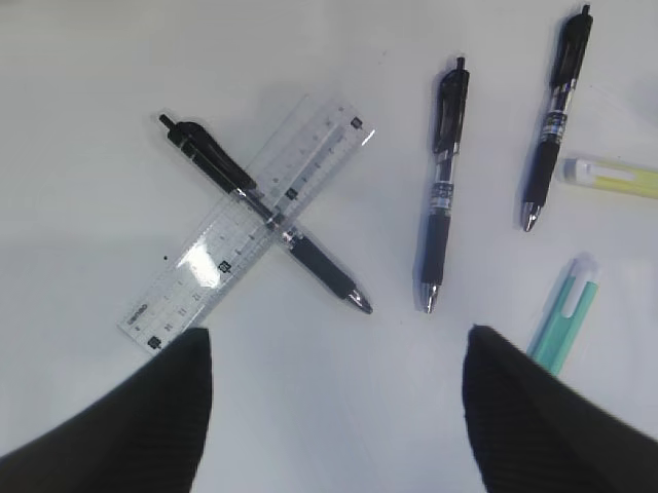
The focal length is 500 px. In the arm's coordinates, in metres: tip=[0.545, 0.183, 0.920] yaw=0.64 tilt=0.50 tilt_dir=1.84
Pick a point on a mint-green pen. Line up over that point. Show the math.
Mint-green pen: at (549, 351)
Going straight down, the gripper lands at: (279, 317)
Offset right in the image ~ 0.150 m
Offset up in the image ~ -0.019 m
Image right, in the arm's axes = (cos(yaw), sin(yaw)) = (cos(0.64), sin(0.64)) = (0.802, 0.597)
Image up, in the arm's axes = (-sin(yaw), cos(yaw)) = (-0.597, 0.802)
Move = offset right * image right + offset up * image up = 0.150 * (0.802, 0.597) + (-0.019) * (-0.597, 0.802) = (0.132, 0.074) m
Target = tip + move = (0.545, 0.183) + (0.132, 0.074) = (0.677, 0.257) m
Length of the move = sqrt(0.132**2 + 0.074**2) = 0.151 m
Lined up already (within 0.02 m)? 0.151 >= 0.02, so no
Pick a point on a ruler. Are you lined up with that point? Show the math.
Ruler: at (321, 134)
Going straight down, the gripper lands at: (279, 317)
Offset right in the image ~ 0.019 m
Offset up in the image ~ 0.096 m
Image right, in the arm's axes = (cos(yaw), sin(yaw)) = (cos(0.64), sin(0.64)) = (0.802, 0.597)
Image up, in the arm's axes = (-sin(yaw), cos(yaw)) = (-0.597, 0.802)
Move = offset right * image right + offset up * image up = 0.019 * (0.802, 0.597) + 0.096 * (-0.597, 0.802) = (-0.042, 0.088) m
Target = tip + move = (0.545, 0.183) + (-0.042, 0.088) = (0.503, 0.271) m
Length of the move = sqrt((-0.042)**2 + 0.088**2) = 0.098 m
Lined up (within 0.02 m)? 0.098 >= 0.02, so no
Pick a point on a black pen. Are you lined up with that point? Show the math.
Black pen: at (577, 30)
Going straight down, the gripper lands at: (279, 317)
Offset right in the image ~ 0.176 m
Offset up in the image ~ 0.171 m
Image right, in the arm's axes = (cos(yaw), sin(yaw)) = (cos(0.64), sin(0.64)) = (0.802, 0.597)
Image up, in the arm's axes = (-sin(yaw), cos(yaw)) = (-0.597, 0.802)
Move = offset right * image right + offset up * image up = 0.176 * (0.802, 0.597) + 0.171 * (-0.597, 0.802) = (0.039, 0.242) m
Target = tip + move = (0.545, 0.183) + (0.039, 0.242) = (0.584, 0.425) m
Length of the move = sqrt(0.039**2 + 0.242**2) = 0.245 m
Lined up (within 0.02 m)? 0.245 >= 0.02, so no
